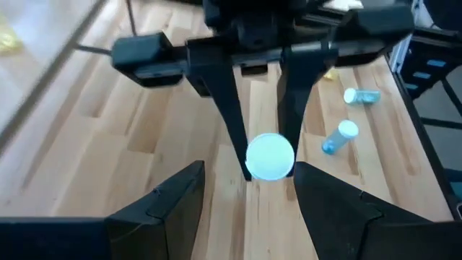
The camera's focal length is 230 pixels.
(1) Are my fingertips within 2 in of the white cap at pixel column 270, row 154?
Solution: Yes.
